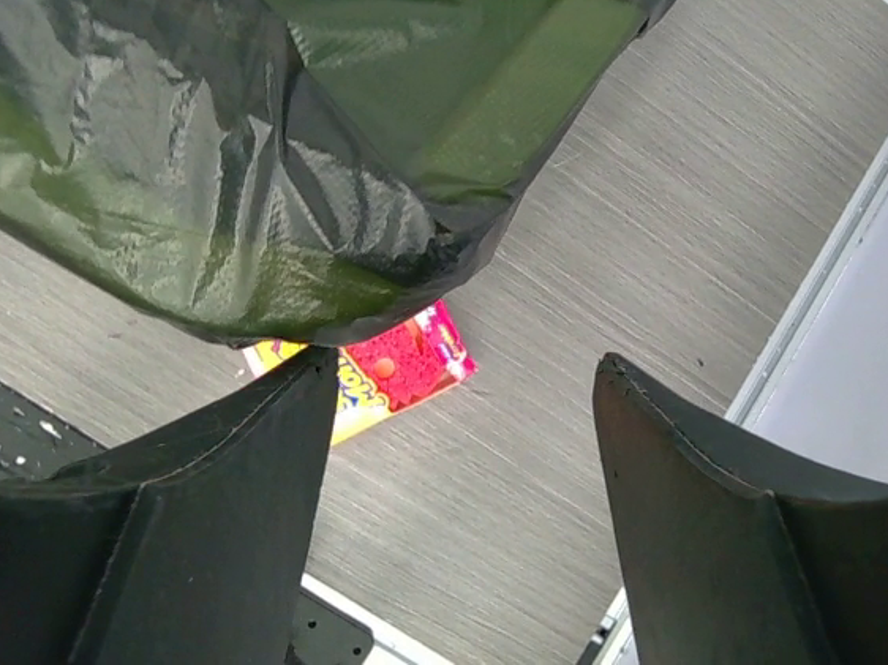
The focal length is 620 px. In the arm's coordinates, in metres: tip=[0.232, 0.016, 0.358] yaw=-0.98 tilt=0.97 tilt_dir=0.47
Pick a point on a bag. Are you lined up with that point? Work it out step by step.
Bag: at (394, 365)
Going straight down, the gripper lands at: (398, 345)
Error right in the image ≈ -0.002 m
Error up in the image ≈ -0.014 m
Image right, in the arm's axes = (cos(yaw), sin(yaw)) = (cos(-0.98), sin(-0.98)) = (0.557, -0.830)
Image up, in the arm's axes = (-sin(yaw), cos(yaw)) = (0.830, 0.557)
Move = error right × image right + error up × image up = -0.002 × (0.557, -0.830) + (-0.014) × (0.830, 0.557) = (-0.013, -0.006) m
New position = tip + move = (0.232, 0.016) + (-0.013, -0.006) = (0.219, 0.010) m
Distance to move = √((-0.013)² + (-0.006)²) = 0.014 m
Lined up (within 0.02 m)? 0.014 < 0.02, so yes
